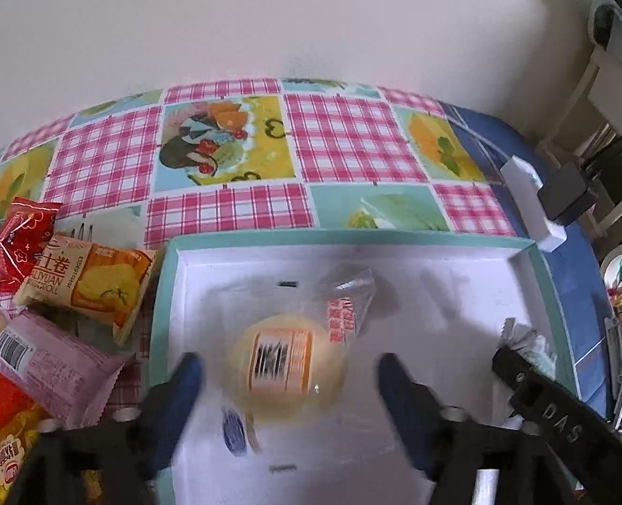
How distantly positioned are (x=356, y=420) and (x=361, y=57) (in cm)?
36.7

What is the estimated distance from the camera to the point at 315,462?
12.7 cm

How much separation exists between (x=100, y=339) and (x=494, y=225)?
0.344 metres

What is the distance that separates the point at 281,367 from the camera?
0.107m

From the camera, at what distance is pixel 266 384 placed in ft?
0.340

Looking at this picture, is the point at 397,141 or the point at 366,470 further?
the point at 397,141

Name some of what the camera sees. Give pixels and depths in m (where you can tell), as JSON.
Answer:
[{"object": "checked tablecloth", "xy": [336, 143], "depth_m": 0.257}, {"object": "pale yellow bun", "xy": [284, 378], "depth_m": 0.104}, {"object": "shallow tray", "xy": [548, 288]}]

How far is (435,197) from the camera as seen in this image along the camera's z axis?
0.248 metres

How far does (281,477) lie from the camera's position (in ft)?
0.394

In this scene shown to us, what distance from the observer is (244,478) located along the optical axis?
0.116 m

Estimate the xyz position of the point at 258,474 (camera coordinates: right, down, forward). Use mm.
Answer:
(-26, 118, 119)

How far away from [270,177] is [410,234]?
116mm

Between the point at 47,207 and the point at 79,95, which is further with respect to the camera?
the point at 79,95

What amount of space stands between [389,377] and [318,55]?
333mm

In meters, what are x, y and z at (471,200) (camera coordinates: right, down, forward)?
(0.162, -0.055, 0.257)

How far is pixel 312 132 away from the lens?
0.257 metres

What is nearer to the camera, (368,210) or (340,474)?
(340,474)

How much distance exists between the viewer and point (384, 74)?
1.035 feet
